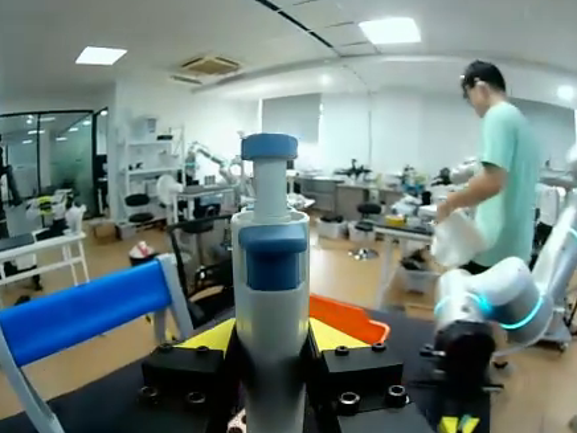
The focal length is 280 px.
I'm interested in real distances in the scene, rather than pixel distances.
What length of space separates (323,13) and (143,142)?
336.5 centimetres

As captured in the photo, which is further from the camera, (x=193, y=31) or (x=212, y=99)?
(x=212, y=99)

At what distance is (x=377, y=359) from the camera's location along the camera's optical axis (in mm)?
76

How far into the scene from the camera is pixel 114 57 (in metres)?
2.695

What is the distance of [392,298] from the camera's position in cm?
226.8

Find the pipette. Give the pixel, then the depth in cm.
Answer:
[270, 284], 8.6 cm

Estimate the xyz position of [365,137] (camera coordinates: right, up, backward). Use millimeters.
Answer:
(1490, 1507, -5086)

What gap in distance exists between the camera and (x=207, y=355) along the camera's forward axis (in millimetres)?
80

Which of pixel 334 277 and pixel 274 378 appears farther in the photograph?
pixel 334 277

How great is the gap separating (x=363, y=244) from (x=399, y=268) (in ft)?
4.159

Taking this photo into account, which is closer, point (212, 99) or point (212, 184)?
point (212, 184)

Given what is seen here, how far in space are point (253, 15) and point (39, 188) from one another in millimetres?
4850

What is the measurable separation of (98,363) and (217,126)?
5201mm

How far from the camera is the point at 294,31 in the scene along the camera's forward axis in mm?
2685

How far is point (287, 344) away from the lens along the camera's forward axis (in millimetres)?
90

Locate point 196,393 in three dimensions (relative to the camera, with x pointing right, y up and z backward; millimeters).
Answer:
(-25, -50, -65)

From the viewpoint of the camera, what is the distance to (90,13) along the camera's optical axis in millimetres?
1599

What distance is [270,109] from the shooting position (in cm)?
616.7
